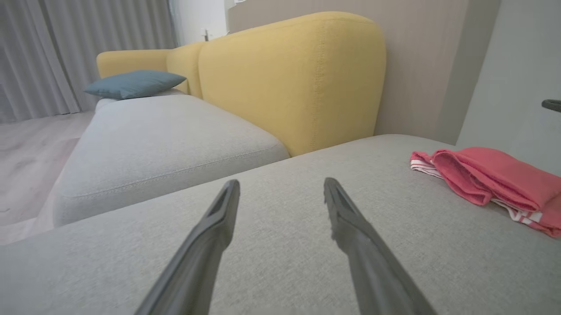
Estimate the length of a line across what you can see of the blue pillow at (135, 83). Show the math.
Physical size ≈ 66.0 cm
Edge pixels: (85, 89), (186, 78)
Apparent size = sqrt((186 - 85)^2 + (89 - 78)^2) = 102 px
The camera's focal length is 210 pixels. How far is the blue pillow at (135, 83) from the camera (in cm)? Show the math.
Distance = focal length * physical size / apparent size = 210 * 66.0 / 102 = 135.9 cm
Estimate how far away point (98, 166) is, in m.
0.455
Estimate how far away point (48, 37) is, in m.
2.279
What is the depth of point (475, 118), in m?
0.674
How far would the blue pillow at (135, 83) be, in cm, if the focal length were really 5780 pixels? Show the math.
Distance = focal length * physical size / apparent size = 5780 * 66.0 / 102 = 3740.0 cm
